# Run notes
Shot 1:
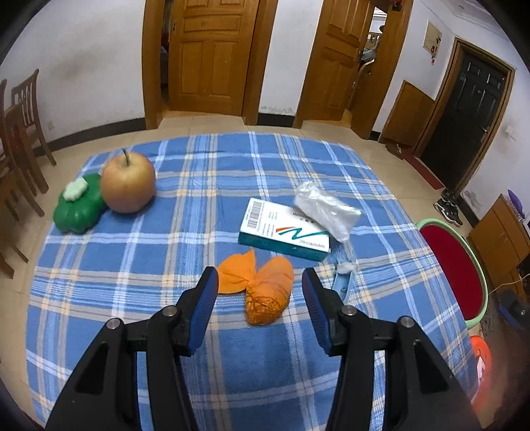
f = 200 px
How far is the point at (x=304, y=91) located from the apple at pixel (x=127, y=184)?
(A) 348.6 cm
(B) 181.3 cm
(B) 181.3 cm

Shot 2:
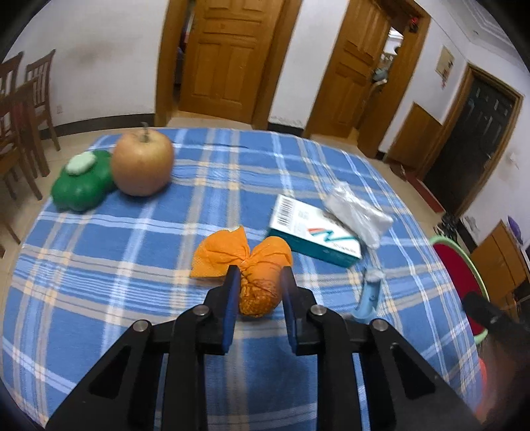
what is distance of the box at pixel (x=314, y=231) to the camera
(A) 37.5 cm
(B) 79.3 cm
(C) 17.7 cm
(C) 17.7 cm

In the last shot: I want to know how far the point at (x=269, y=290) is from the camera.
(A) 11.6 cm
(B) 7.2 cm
(A) 11.6 cm

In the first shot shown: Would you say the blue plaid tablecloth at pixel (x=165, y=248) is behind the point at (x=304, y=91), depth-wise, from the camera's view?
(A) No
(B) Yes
(A) No

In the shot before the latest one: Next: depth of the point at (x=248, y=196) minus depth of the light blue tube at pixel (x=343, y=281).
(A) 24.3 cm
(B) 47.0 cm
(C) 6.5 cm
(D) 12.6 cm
(C) 6.5 cm

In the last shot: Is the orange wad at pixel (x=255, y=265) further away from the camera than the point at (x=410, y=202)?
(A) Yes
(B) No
(B) No

